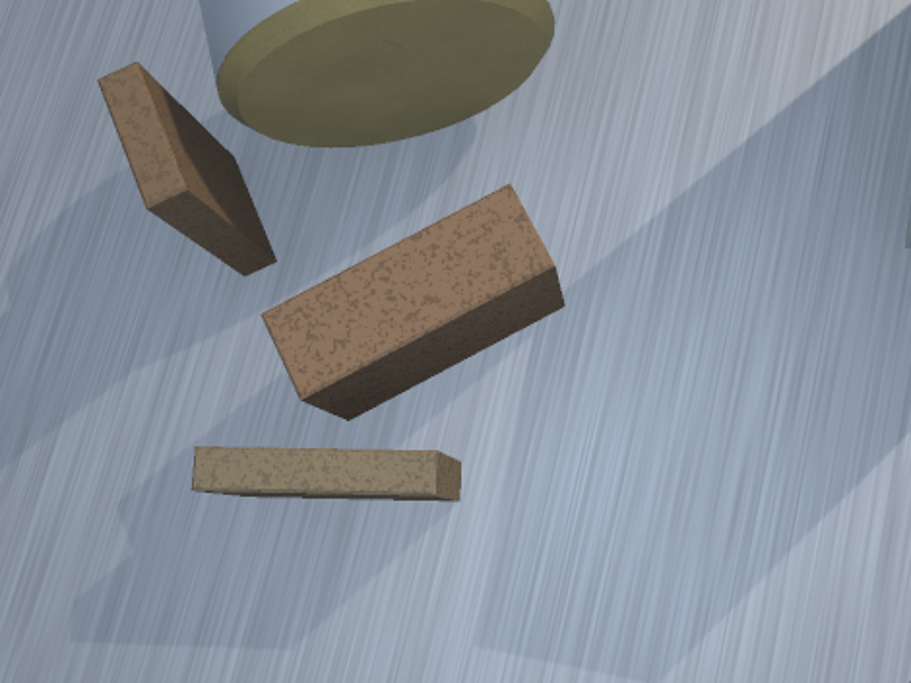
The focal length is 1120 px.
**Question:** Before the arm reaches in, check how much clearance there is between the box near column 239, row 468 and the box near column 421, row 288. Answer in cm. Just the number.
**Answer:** 1

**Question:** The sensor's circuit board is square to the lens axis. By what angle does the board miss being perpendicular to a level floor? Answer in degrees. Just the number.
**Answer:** 77

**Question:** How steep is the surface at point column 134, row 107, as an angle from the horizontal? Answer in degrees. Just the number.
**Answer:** 0

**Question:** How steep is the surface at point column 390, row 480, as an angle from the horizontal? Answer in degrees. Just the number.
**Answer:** 0

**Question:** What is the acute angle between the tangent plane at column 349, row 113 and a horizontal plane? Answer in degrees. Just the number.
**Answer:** 90

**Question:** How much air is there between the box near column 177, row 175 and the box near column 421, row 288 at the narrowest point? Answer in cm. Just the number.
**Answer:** 3

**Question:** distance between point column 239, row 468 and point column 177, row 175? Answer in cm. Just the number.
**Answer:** 7

